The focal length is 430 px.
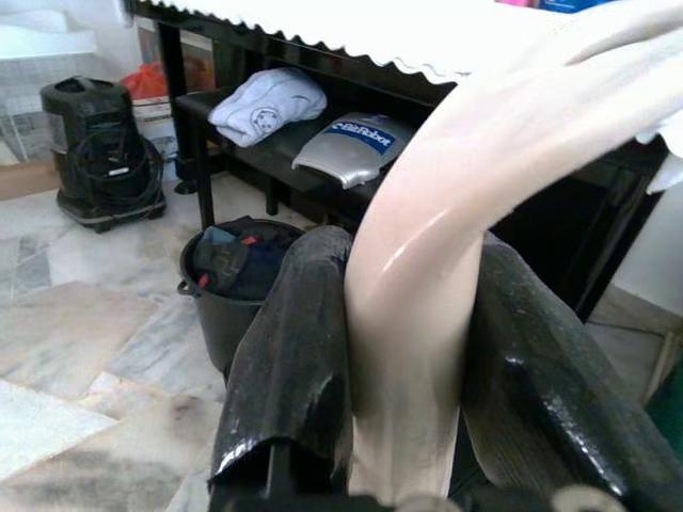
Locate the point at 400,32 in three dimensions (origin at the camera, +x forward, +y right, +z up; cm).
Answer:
(71.0, 8.9, 34.9)

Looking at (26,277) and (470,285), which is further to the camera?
(26,277)

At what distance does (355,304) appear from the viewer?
0.064 metres

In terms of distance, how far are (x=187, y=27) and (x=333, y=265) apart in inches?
48.87

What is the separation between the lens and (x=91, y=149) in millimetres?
1223

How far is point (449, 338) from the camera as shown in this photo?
0.065 meters

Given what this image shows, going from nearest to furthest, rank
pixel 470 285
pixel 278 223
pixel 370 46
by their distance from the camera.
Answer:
1. pixel 470 285
2. pixel 370 46
3. pixel 278 223

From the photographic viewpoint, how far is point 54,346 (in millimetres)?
1002

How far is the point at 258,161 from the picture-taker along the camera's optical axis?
98.3 centimetres

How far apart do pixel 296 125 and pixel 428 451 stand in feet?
3.145

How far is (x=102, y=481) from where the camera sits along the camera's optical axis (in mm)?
784

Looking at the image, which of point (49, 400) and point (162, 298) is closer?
point (49, 400)

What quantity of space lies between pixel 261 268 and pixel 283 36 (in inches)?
18.83

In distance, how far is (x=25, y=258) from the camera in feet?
4.066

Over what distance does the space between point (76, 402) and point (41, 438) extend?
0.084 meters

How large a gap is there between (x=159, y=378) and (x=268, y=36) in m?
0.785

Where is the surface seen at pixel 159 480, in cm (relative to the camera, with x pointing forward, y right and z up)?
(79.2, -34.8, -43.9)

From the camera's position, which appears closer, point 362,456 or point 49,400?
point 362,456

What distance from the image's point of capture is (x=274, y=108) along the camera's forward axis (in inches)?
37.11

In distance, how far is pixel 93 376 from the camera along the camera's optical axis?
0.948 metres

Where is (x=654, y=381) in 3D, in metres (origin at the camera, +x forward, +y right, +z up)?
(1.089, 0.777, -0.347)

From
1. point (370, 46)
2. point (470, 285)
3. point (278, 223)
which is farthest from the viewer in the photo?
point (278, 223)

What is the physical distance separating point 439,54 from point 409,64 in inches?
2.21
